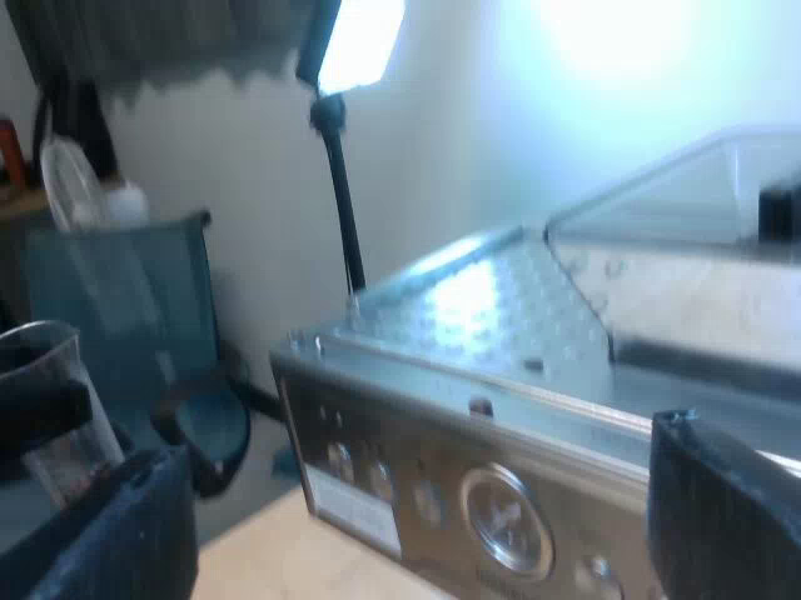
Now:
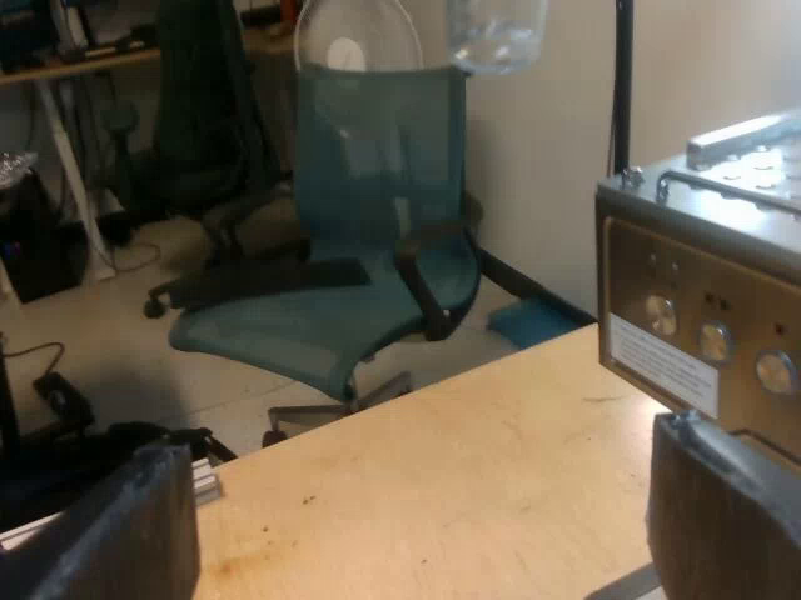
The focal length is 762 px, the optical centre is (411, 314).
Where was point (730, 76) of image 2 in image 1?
[445, 209]
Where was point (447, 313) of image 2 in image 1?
[219, 465]
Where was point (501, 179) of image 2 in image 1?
[266, 318]
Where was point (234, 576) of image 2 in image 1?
out of view
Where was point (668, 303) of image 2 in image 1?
[343, 450]
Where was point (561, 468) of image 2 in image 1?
out of view
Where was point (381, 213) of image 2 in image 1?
[136, 371]
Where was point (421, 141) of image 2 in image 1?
[168, 295]
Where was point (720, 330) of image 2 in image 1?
[382, 471]
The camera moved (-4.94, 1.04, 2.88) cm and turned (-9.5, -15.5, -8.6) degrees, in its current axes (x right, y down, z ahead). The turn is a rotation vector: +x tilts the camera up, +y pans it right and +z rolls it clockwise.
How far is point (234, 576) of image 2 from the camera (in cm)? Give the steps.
In image 1: out of view, so can't triangulate
Estimated depth ~ 60.9 cm
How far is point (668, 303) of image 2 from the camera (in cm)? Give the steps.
In image 1: (343, 450)
Lens distortion: small
Corrected for the turn = (343, 450) rotated by (9.5, 15.5, 8.6) degrees = (540, 327)
Parallax in x = 540 - 668 = -128 px
Pixels from centre = 540 - 411 = 129 px
Depth = (focal length * move right - pixels from centre * move ahead) / parallax = (762 * (-4.94) - 129 * 2.88) / (-128) = (-3764.28 - 371.52) / (-128) = -4135.8 / (-128) = 32.3 cm
